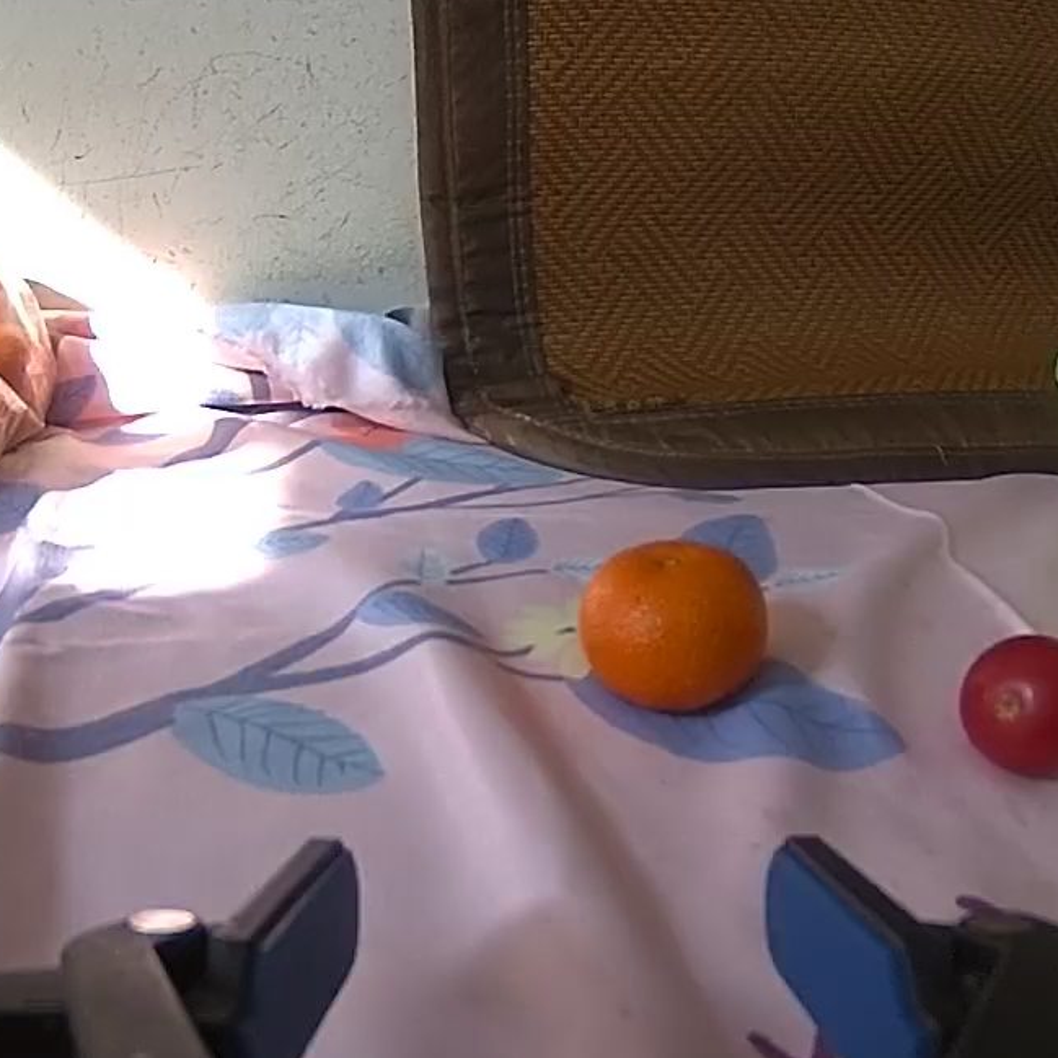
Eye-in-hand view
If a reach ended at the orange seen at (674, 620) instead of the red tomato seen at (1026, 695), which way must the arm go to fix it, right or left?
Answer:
right
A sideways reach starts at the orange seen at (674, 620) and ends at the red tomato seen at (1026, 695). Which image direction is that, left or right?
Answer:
right
